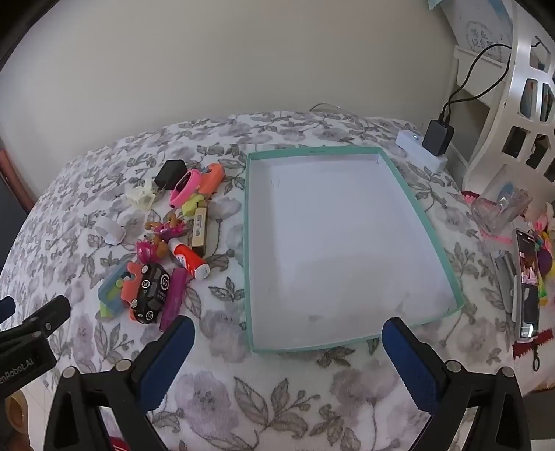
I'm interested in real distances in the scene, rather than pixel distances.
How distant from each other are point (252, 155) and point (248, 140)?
0.107 meters

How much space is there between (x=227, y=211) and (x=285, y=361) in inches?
8.38

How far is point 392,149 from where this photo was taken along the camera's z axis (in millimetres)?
405

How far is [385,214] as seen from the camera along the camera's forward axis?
0.952 ft

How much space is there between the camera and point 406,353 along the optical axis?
7.1 centimetres

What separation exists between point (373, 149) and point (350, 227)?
0.564ft

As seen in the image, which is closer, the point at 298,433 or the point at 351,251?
the point at 298,433

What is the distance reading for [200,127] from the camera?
1.693ft

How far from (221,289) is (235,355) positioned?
76 millimetres

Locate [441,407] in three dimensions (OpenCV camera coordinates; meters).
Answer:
(0.049, 0.053, 0.037)

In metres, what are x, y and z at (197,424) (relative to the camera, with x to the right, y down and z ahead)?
(-0.081, 0.187, 0.144)

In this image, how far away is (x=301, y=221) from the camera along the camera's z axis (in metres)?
0.291

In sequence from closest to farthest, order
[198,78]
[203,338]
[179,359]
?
[179,359] → [203,338] → [198,78]

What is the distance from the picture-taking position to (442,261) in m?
0.214

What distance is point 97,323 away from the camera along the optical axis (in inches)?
8.39

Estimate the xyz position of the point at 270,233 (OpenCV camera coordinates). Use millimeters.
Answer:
(-9, 10, 282)

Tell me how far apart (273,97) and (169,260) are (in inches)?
18.87

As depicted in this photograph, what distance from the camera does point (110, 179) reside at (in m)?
0.430

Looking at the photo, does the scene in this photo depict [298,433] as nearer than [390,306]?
Yes

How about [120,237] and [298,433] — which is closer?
[298,433]

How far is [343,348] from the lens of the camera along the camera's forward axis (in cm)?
18.9

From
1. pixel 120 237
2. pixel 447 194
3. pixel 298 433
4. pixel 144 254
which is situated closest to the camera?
pixel 298 433

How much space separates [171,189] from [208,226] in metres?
0.128
